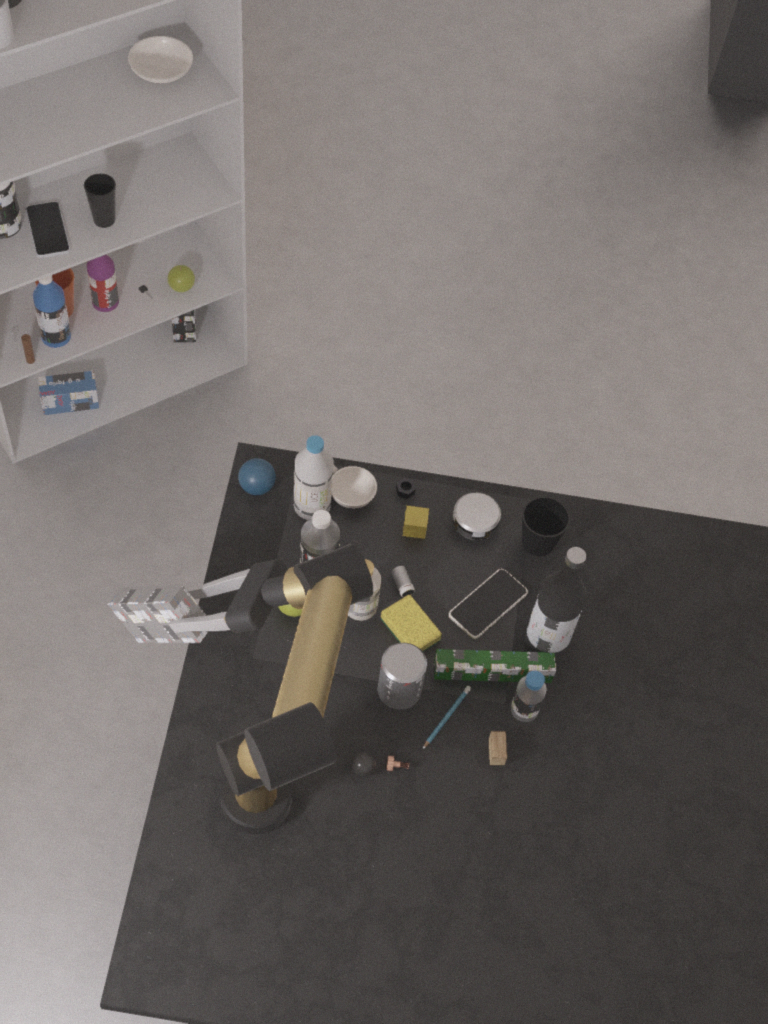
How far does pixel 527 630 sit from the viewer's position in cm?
248.5

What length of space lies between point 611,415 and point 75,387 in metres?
1.36

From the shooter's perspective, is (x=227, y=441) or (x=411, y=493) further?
(x=227, y=441)

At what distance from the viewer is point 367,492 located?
2657 millimetres

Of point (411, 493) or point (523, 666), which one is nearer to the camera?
point (523, 666)

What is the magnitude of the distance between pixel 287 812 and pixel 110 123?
1464mm

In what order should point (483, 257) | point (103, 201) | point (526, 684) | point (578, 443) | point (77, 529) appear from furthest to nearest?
point (483, 257) → point (578, 443) → point (77, 529) → point (103, 201) → point (526, 684)

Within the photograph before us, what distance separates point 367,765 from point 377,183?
2.24 meters

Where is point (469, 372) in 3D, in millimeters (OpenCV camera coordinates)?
(223, -364, 3787)

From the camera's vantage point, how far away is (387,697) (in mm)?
2409

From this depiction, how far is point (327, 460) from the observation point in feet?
8.23

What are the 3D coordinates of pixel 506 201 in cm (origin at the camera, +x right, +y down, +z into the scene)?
(34.9, -88.4, 412.8)

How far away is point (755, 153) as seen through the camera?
14.121 ft

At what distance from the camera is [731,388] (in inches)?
150.36

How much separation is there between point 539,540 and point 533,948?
2.299ft

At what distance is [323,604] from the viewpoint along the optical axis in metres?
2.08

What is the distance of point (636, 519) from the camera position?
2.67 m
